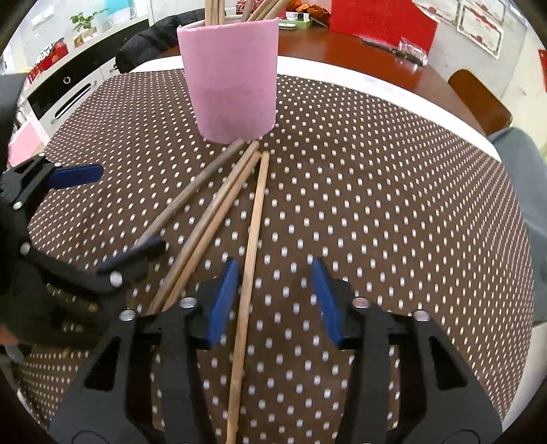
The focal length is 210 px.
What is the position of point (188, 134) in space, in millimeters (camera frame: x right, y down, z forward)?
(-88, -79, 193)

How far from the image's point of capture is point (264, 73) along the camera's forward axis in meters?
0.138

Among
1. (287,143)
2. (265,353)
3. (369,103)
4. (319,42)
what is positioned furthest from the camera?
(319,42)

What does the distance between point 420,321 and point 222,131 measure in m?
0.191

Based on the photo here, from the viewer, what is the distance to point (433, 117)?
238 millimetres

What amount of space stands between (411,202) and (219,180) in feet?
0.531

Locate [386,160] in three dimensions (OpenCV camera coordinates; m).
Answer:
(0.110, -0.049, 0.182)

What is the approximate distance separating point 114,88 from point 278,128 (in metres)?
0.365

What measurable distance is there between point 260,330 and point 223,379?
0.040m

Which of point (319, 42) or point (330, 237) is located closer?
point (330, 237)

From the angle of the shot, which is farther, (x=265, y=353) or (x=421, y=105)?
(x=421, y=105)

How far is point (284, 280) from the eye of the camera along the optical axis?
4.89 inches

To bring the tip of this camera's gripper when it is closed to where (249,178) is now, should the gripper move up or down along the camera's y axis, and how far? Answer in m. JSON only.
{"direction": "up", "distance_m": 0.062}

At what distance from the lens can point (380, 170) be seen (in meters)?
0.170

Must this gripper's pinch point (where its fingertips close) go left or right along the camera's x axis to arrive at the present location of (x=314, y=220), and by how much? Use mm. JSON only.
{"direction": "right", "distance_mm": 27}

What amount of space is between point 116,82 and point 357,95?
0.463 meters

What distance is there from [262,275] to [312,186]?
78mm

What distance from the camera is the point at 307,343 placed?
0.104 metres

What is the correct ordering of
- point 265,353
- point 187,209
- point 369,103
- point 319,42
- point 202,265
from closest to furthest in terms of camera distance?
point 265,353, point 202,265, point 187,209, point 369,103, point 319,42

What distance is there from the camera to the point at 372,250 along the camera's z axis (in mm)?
134

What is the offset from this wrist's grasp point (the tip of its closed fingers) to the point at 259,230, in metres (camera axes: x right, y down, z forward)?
(-0.011, -0.023, 0.012)

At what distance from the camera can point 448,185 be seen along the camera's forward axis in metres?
0.168

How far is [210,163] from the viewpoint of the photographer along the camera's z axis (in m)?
0.172

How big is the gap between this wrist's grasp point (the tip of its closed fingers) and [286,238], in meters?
0.022

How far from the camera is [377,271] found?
12.6 centimetres

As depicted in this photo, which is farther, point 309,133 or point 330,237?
point 309,133

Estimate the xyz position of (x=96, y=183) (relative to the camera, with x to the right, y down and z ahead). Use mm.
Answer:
(-184, -28, 159)
